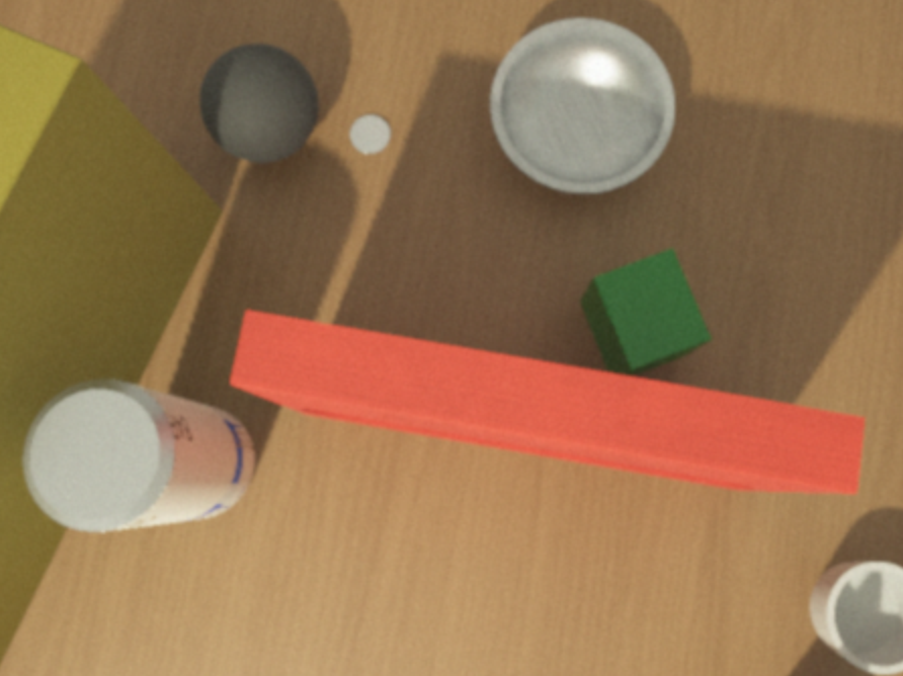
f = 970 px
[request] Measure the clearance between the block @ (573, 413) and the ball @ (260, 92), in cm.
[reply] 9.8 cm
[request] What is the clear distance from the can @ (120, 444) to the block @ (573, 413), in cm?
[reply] 2.8 cm
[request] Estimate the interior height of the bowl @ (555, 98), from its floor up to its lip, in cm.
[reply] 2.6 cm
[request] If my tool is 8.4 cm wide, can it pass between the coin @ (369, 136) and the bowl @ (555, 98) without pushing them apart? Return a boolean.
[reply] false
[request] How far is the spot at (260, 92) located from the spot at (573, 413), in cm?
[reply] 22.2 cm
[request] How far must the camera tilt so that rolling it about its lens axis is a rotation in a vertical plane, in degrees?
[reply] 81 deg
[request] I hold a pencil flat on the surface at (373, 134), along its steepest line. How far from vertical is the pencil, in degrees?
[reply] 90 deg
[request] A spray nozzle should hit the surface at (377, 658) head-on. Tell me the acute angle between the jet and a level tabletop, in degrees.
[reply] 90 deg
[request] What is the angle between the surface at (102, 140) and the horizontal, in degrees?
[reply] 90 deg
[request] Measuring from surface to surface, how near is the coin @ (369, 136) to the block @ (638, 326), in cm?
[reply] 12.7 cm
